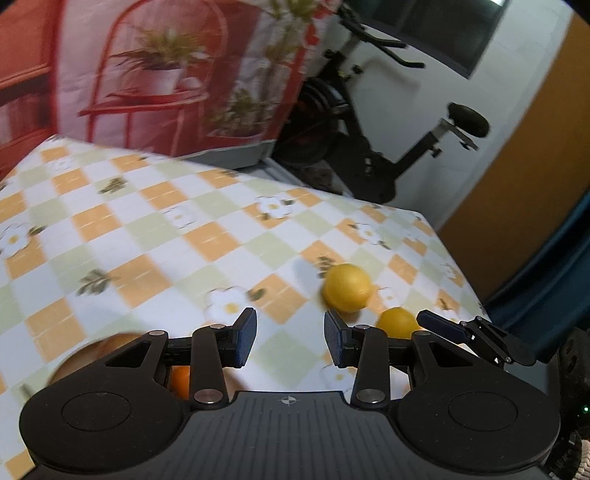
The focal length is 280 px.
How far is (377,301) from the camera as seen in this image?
1.197ft

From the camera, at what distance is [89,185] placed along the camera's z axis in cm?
31.1

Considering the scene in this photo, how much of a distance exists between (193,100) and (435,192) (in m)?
1.228

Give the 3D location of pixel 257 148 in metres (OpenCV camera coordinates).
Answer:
(-0.155, -0.484, 1.262)

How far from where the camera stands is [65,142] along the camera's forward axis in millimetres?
354

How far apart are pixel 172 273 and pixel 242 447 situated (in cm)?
26.2

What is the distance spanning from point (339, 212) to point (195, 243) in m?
0.275

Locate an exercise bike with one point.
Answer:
(374, 177)

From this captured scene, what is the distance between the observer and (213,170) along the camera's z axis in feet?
1.458

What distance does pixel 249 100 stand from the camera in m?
0.980

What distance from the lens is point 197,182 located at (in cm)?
40.5

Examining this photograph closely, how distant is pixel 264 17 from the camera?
2.290 ft

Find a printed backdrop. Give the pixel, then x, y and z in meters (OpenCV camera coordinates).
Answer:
(166,81), at (-0.363, -0.496, 0.647)

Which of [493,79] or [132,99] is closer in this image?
[132,99]

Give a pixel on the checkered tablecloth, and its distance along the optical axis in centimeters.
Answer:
[155, 236], 30.3 centimeters

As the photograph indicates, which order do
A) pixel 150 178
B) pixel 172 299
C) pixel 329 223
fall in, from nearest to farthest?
pixel 172 299
pixel 150 178
pixel 329 223

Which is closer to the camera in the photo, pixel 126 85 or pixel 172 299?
pixel 172 299

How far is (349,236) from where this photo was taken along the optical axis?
45.1 centimetres

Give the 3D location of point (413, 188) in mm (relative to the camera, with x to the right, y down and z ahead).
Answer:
(673, -331, 1369)

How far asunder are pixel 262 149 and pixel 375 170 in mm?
554
